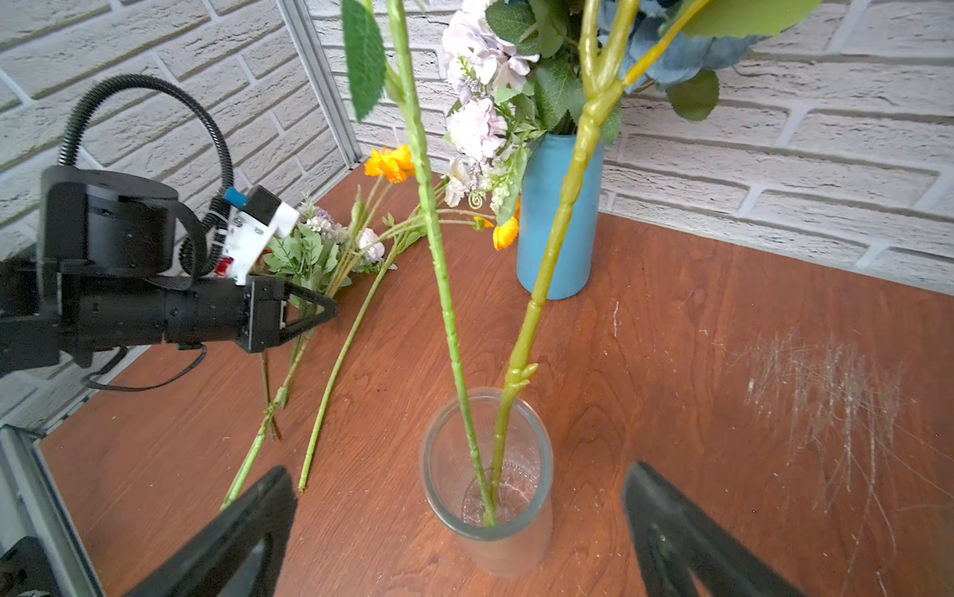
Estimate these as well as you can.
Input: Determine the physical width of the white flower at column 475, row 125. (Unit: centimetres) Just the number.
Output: 3.9
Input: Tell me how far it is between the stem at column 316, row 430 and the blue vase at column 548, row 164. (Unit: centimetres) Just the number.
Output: 37.6
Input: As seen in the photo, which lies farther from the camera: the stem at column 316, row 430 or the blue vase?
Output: stem
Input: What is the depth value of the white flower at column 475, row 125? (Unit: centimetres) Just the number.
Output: 24.7
